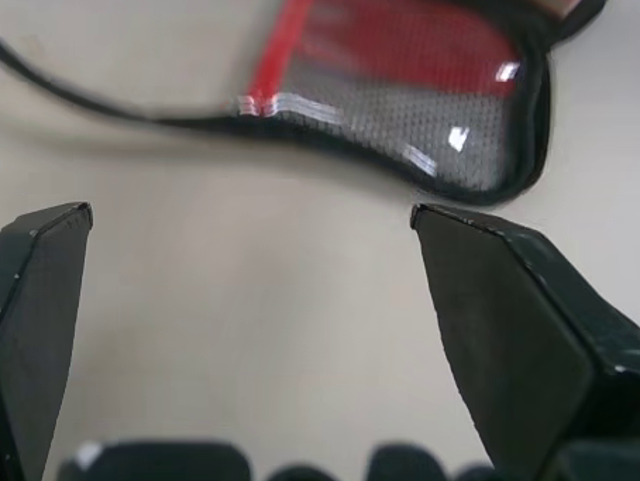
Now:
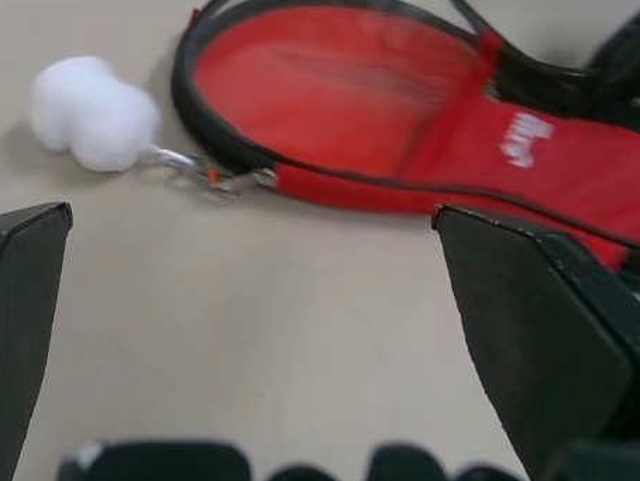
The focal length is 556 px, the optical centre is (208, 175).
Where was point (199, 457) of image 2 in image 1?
on the gripper
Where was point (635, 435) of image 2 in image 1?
on the gripper
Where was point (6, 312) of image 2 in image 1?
on the gripper
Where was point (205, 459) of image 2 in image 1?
on the gripper
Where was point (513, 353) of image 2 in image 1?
on the gripper
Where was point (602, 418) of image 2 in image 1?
on the gripper
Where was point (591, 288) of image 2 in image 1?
on the gripper
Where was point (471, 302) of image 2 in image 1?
on the gripper
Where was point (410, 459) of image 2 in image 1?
on the gripper
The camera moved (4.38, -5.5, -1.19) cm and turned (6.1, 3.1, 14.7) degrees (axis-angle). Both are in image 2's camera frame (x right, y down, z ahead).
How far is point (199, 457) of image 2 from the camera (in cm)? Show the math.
In image 1: it moves with the camera, so can't triangulate
Depth by eye ≈ 5.6 cm
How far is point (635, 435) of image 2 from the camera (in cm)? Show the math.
In image 1: it moves with the camera, so can't triangulate
Depth by eye ≈ 5.9 cm
